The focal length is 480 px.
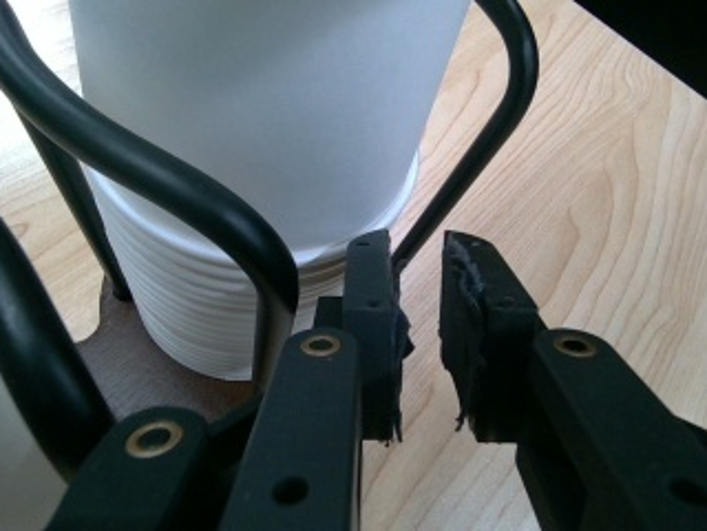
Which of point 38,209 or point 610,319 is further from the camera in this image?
point 610,319

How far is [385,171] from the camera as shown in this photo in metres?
0.083

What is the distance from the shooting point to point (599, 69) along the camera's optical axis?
335 millimetres

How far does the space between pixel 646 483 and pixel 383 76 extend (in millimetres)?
61

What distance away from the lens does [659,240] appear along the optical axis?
0.265 m

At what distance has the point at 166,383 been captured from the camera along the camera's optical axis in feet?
0.522

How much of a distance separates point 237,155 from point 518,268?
0.191 meters

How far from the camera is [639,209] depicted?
27.3 cm

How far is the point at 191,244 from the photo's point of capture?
90mm

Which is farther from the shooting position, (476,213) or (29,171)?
(476,213)

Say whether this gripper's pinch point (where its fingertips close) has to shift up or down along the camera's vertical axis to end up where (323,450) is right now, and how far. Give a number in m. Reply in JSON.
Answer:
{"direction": "down", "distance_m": 0.018}

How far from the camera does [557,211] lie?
257 mm

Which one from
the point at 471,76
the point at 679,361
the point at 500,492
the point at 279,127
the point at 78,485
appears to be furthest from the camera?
the point at 471,76

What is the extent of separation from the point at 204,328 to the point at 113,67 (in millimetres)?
70

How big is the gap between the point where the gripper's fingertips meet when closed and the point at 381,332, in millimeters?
42

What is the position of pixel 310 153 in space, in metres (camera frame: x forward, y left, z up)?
(0.077, 0.007, 0.018)

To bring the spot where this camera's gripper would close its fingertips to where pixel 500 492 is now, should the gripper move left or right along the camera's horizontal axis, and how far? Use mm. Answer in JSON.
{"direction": "right", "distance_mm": 42}

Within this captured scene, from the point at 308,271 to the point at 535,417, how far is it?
0.045m

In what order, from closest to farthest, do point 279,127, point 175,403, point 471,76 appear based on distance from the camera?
point 279,127
point 175,403
point 471,76

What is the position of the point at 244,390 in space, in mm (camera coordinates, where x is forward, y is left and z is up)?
(163, 37, -42)

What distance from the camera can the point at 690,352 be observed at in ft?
0.761

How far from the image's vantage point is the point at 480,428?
0.078m

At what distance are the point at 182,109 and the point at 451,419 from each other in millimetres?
157

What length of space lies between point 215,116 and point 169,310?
67 mm

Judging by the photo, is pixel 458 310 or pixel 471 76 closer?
pixel 458 310

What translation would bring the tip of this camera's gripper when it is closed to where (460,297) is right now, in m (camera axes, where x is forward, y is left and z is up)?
(-0.028, -0.005, -0.004)

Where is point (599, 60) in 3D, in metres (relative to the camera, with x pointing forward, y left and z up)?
(0.341, -0.179, 0.149)
